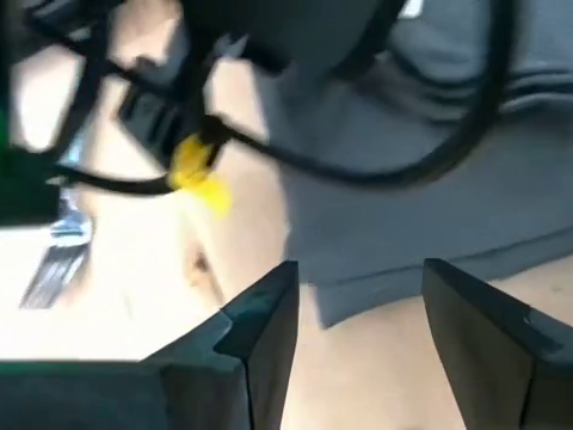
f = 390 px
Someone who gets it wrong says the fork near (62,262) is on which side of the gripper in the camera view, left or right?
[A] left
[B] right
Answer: [B] right
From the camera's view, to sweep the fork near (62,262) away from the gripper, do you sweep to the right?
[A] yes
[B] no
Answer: [B] no
